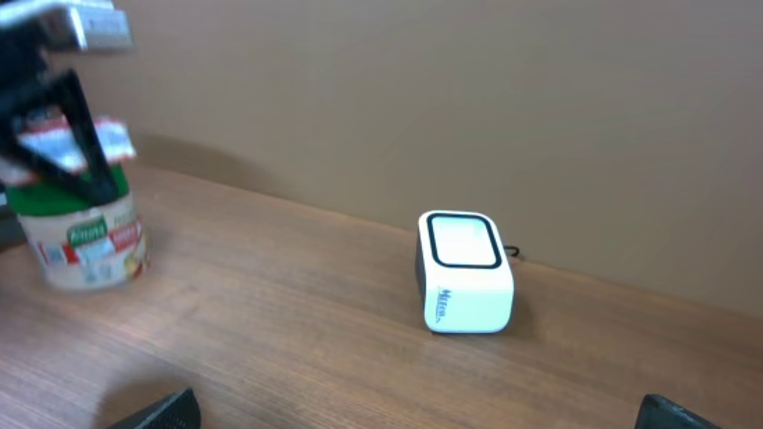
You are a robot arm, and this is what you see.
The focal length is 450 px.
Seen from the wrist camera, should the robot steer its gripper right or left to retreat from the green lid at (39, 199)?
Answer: right
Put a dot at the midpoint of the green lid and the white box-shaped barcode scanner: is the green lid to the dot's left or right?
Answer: left
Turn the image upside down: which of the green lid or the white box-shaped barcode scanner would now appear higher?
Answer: the white box-shaped barcode scanner
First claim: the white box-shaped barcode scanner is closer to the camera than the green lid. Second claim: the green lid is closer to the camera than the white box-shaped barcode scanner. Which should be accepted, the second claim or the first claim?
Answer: the second claim
